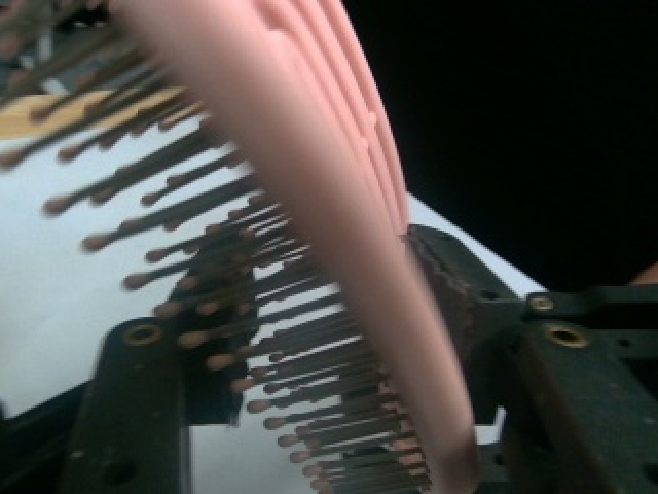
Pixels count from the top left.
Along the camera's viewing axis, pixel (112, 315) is 23.6 centimeters out.
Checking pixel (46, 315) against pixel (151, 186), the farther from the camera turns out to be pixel (151, 186).
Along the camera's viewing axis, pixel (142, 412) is 6.0 centimeters out.
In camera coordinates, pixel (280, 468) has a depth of 21.2 centimeters.
